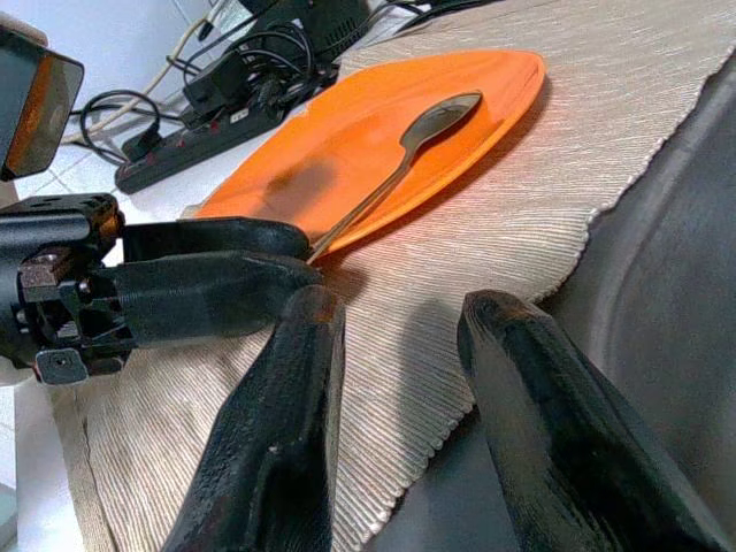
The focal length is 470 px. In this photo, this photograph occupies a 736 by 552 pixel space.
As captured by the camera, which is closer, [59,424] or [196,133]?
[59,424]

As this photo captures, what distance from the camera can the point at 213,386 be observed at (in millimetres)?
193

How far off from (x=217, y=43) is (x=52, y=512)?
591mm

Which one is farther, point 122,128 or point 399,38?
point 122,128

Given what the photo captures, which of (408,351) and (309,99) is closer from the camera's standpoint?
(408,351)

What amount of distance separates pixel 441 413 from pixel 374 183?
0.493 ft

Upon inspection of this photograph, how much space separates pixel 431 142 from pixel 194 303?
162 mm

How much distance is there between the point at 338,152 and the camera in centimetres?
31.1

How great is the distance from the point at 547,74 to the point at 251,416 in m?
0.256

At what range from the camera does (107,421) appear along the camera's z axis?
0.218m

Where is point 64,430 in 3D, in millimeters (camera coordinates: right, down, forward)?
(-153, 84, 235)

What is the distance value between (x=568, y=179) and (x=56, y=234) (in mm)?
182

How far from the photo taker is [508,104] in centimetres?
22.8

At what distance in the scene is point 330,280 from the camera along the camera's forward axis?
207mm

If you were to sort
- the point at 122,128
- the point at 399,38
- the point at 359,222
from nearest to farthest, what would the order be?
the point at 359,222, the point at 399,38, the point at 122,128

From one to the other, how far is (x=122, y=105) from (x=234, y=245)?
0.618m

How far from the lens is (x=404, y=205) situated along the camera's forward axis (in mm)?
201

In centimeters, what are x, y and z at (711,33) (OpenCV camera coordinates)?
(14.9, -10.0, 19.5)

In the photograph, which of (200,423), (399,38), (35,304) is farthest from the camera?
(399,38)

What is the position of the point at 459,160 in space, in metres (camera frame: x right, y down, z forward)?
(0.044, -0.048, 0.207)

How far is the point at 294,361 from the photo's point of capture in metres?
0.070

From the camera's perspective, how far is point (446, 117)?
0.256 meters

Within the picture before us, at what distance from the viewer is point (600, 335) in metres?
0.132
